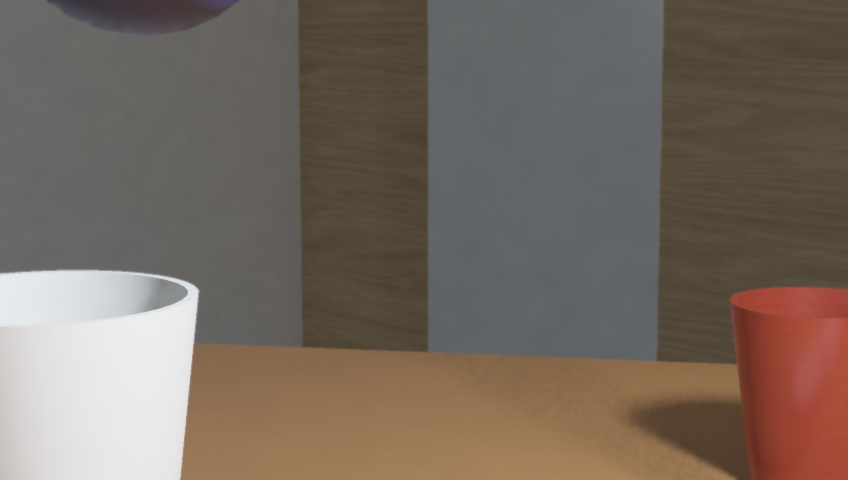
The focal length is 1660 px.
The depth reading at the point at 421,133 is 4.20 m.
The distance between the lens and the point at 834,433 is 0.65 m.
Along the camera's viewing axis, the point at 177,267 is 4.29 m out.
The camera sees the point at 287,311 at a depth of 4.57 m.
